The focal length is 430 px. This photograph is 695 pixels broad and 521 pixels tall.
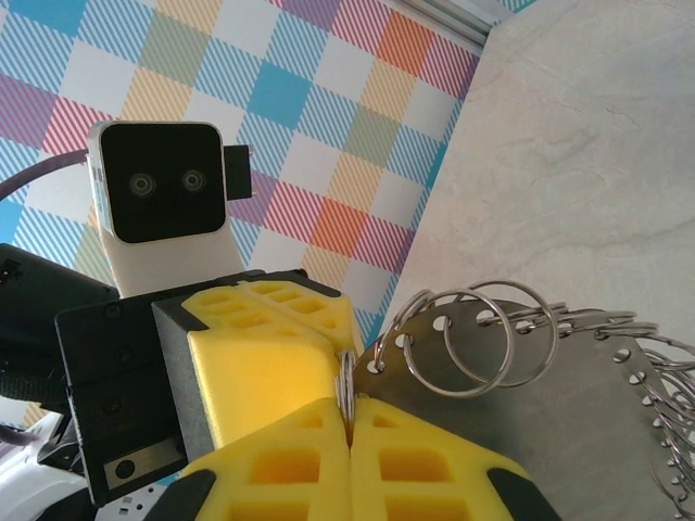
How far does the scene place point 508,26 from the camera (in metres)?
0.671

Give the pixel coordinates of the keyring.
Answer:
[509,338]

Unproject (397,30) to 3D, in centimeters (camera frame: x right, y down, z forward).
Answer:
(9.9, -41.0, 75.1)

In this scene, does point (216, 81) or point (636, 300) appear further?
point (216, 81)

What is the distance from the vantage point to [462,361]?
0.138 m

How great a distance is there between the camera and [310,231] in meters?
0.763

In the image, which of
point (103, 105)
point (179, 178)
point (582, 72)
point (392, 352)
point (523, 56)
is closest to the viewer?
point (392, 352)

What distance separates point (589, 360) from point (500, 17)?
0.752 meters

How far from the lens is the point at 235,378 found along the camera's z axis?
0.102 m

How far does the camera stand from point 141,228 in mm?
150

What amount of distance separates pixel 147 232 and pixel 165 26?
65.2 centimetres

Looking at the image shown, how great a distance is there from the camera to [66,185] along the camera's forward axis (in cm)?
65.6

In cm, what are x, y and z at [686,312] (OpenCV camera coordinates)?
(24.5, 3.6, 30.1)

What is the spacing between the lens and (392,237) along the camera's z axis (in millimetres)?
807

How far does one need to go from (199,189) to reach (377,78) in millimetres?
676

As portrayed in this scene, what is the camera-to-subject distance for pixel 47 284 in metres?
0.198

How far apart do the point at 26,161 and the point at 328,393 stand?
2.431ft

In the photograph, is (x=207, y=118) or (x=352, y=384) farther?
(x=207, y=118)
